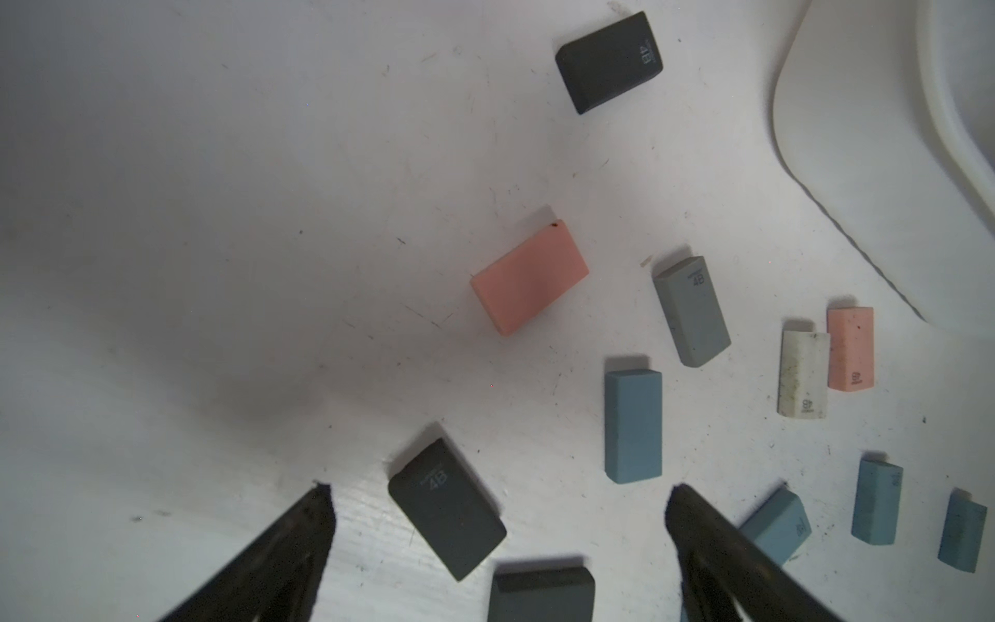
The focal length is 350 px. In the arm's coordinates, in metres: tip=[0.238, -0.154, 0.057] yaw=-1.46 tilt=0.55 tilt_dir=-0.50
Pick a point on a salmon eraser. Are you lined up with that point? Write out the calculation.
Salmon eraser: at (534, 275)
Going straight down, the gripper lands at: (456, 434)
Error right in the image ~ 0.029 m
Error up in the image ~ 0.060 m
Image right, in the arm's axes = (cos(yaw), sin(yaw)) = (cos(-1.46), sin(-1.46)) = (0.111, -0.994)
Image up, in the arm's axes = (-sin(yaw), cos(yaw)) = (0.994, 0.111)
Move = error right * image right + error up * image up = 0.029 * (0.111, -0.994) + 0.060 * (0.994, 0.111) = (0.063, -0.022) m
Target = tip + move = (0.238, -0.154) + (0.063, -0.022) = (0.301, -0.176) m
Length of the move = sqrt(0.063**2 + (-0.022)**2) = 0.067 m
Lined up (within 0.02 m)? 0.067 >= 0.02, so no
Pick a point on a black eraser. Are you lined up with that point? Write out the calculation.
Black eraser: at (609, 61)
Going straight down, the gripper lands at: (456, 434)
Error right in the image ~ 0.064 m
Error up in the image ~ 0.145 m
Image right, in the arm's axes = (cos(yaw), sin(yaw)) = (cos(-1.46), sin(-1.46)) = (0.111, -0.994)
Image up, in the arm's axes = (-sin(yaw), cos(yaw)) = (0.994, 0.111)
Move = error right * image right + error up * image up = 0.064 * (0.111, -0.994) + 0.145 * (0.994, 0.111) = (0.151, -0.048) m
Target = tip + move = (0.238, -0.154) + (0.151, -0.048) = (0.389, -0.202) m
Length of the move = sqrt(0.151**2 + (-0.048)**2) = 0.158 m
Lined up (within 0.02 m)? 0.158 >= 0.02, so no
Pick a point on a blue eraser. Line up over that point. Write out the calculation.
Blue eraser: at (634, 387)
Going straight down, the gripper lands at: (456, 434)
Error right in the image ~ 0.077 m
Error up in the image ~ 0.015 m
Image right, in the arm's axes = (cos(yaw), sin(yaw)) = (cos(-1.46), sin(-1.46)) = (0.111, -0.994)
Image up, in the arm's axes = (-sin(yaw), cos(yaw)) = (0.994, 0.111)
Move = error right * image right + error up * image up = 0.077 * (0.111, -0.994) + 0.015 * (0.994, 0.111) = (0.023, -0.075) m
Target = tip + move = (0.238, -0.154) + (0.023, -0.075) = (0.261, -0.229) m
Length of the move = sqrt(0.023**2 + (-0.075)**2) = 0.078 m
Lined up already (within 0.02 m)? 0.078 >= 0.02, so no
